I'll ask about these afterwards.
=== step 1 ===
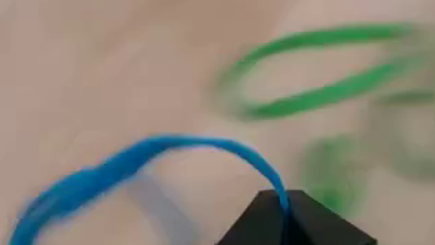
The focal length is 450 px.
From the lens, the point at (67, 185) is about 6.6 inches away.
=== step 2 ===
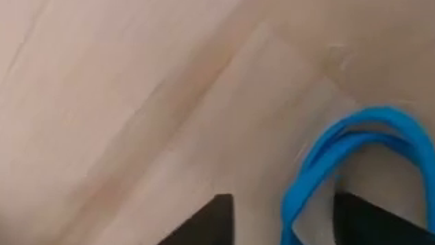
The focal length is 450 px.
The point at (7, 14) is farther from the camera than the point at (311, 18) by 0.8 inches.
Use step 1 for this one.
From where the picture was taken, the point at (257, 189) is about 6.4 inches away.
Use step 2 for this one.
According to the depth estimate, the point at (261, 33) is 4.0 inches from the camera.
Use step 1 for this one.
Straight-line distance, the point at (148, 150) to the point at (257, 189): 1.7 inches.
